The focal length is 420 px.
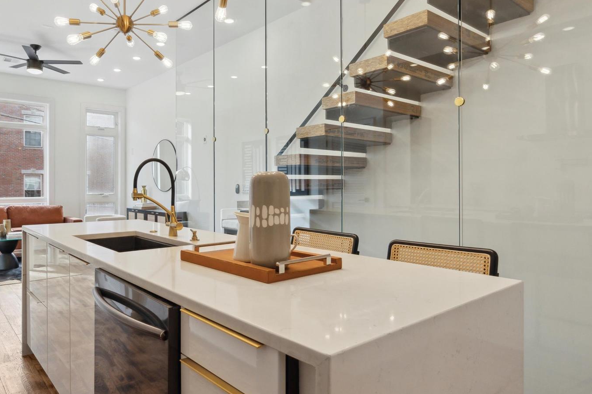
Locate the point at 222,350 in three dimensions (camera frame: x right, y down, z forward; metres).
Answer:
(-0.15, 0.31, 0.84)

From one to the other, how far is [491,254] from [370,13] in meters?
2.12

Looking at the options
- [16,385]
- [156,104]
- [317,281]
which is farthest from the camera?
[156,104]

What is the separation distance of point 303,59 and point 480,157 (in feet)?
5.46

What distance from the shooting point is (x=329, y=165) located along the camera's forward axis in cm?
328

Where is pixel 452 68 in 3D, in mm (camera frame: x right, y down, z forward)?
(906, -763, 2612)

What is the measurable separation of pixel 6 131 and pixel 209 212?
4657 millimetres

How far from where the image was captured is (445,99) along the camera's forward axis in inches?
106

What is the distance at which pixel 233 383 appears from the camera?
0.82 metres

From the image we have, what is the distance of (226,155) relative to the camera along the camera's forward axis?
4356mm

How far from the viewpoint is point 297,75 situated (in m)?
3.57

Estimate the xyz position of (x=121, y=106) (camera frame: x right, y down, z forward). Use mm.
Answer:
(-3484, -1802, 7837)

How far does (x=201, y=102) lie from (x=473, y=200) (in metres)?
3.17

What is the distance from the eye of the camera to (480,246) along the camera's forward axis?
259 centimetres

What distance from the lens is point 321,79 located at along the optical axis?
336cm

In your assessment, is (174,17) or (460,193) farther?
(174,17)

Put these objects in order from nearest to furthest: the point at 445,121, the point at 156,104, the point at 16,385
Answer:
1. the point at 16,385
2. the point at 445,121
3. the point at 156,104

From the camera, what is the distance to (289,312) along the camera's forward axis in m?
0.85

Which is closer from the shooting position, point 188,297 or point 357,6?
point 188,297

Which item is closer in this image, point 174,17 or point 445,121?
point 445,121

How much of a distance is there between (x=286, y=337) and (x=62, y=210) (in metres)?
7.19

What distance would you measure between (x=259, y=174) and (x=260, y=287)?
1.02ft

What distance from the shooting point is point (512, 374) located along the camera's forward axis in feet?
3.68
